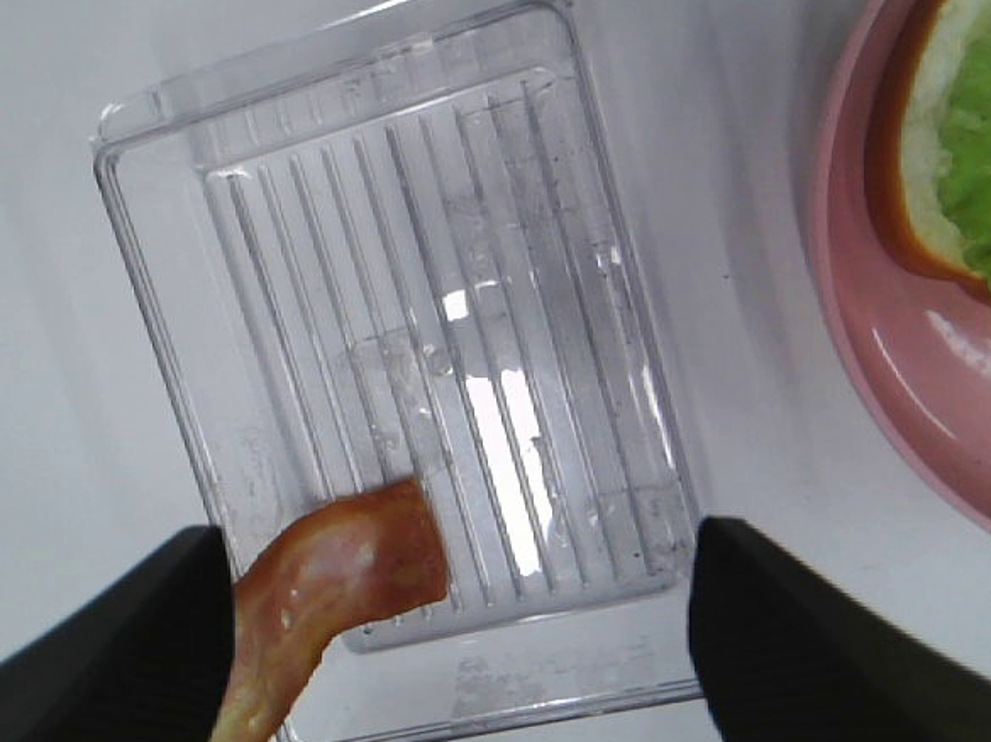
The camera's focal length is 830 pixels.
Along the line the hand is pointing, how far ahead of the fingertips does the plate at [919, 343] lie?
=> 12.9 cm
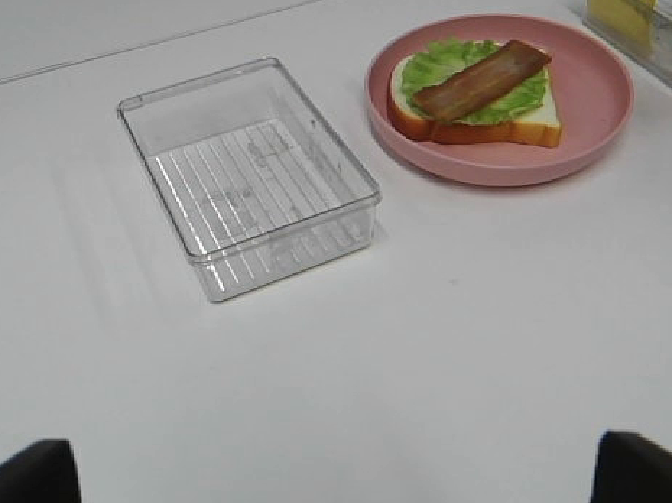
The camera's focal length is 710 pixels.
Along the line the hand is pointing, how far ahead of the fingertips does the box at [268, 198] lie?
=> 42.9 cm
